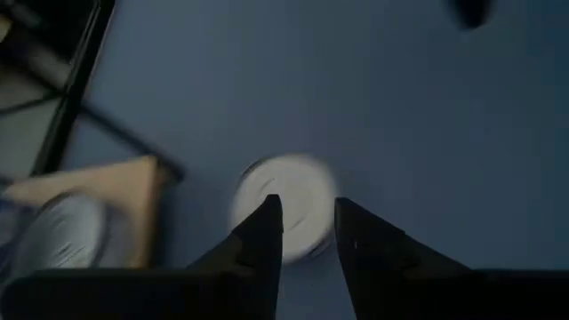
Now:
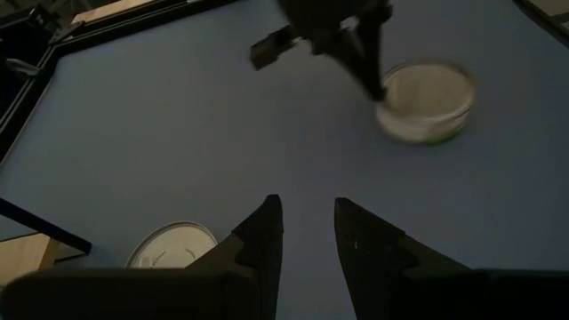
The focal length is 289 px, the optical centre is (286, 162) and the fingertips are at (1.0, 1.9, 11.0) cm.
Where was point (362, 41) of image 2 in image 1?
out of view
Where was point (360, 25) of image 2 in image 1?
out of view
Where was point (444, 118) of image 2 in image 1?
out of view
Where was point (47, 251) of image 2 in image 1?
[155, 176]
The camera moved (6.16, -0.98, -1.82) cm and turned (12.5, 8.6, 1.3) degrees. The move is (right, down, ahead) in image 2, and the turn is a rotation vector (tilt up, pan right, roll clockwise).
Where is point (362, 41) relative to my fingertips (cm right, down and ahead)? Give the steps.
Match in image 1: out of view, so can't triangulate
Depth by eye: about 24.2 cm
Right of the camera = (x - centre x) * depth / focal length = (362 - 286) * 24.2 / 289 = 6.4 cm
Down from the camera = (y - centre y) * depth / focal length = (41 - 162) * 24.2 / 289 = -10.1 cm
From the fingertips = (right, down, depth) - fingertips = (6.4, -10.1, 24.2) - (1.0, 1.9, 11.0) = (5.4, -12.0, 13.2) cm
Between the fingers? no
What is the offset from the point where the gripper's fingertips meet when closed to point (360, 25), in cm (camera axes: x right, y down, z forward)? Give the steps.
Match in image 1: out of view, so can't triangulate
Depth by eye: about 23.7 cm
Right of the camera: about 6.1 cm
Down from the camera: about -11.4 cm
From the fingertips = (right, down, depth) - fingertips = (6.1, -11.4, 23.7) - (1.0, 1.9, 11.0) = (5.1, -13.3, 12.7) cm
Between the fingers? no
